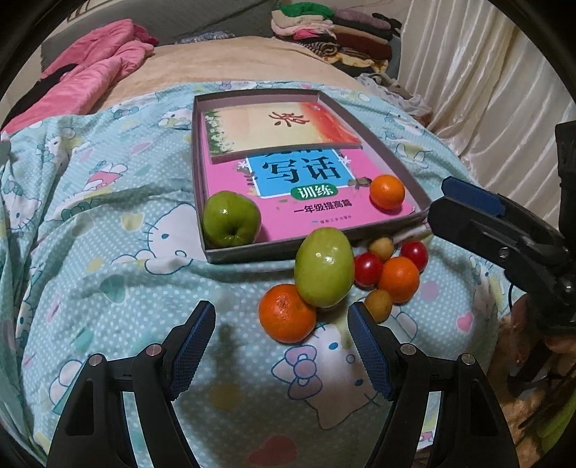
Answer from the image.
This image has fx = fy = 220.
Which one is more in the foreground, point (179, 367) or point (208, 428)? Tell me briefly.

Point (179, 367).

Point (339, 409): how much farther than point (446, 228)? (in metres) Answer in a sentence.

Point (339, 409) sits 0.045m further back.

How far from point (232, 332) is point (208, 428)? (in metres) Answer in a sentence.

My estimate is 0.072m.

How far from the camera would you say point (394, 309) is? (in metres) Tell me briefly.

About 0.178m from the camera.

I'm checking: point (382, 323) further than 0.1m from the camera? (Y/N)

Y

What distance is point (232, 332) from the camera at? (in metres) Tell me briefly.

Around 0.139m.

